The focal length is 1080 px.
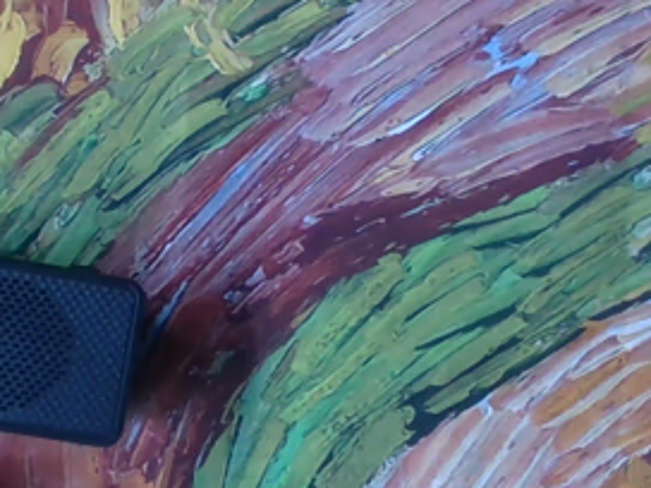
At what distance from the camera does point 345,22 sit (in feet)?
1.399

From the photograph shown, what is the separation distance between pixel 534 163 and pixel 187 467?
180 millimetres

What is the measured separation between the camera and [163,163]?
0.416 meters

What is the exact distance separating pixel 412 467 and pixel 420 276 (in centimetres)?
7.5

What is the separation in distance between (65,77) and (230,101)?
0.214 feet

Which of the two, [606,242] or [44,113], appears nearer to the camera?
[44,113]

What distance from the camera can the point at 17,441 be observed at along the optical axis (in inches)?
16.07

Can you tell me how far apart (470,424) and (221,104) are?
159mm

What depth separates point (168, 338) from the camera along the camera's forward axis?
41.6 centimetres

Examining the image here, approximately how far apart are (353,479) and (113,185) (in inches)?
5.83

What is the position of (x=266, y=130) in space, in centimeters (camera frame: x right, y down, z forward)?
(-2.3, -4.4, 42.1)

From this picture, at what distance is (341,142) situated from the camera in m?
0.426

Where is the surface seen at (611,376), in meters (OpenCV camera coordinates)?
(0.111, 0.052, 0.442)

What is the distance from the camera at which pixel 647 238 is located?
444 mm

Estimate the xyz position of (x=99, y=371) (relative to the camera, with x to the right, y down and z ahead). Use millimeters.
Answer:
(-77, 44, 362)

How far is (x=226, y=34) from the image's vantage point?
0.419 metres

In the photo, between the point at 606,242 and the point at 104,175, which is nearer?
the point at 104,175

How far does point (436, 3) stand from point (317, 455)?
0.183 m

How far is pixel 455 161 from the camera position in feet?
1.420

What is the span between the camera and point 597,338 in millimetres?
441
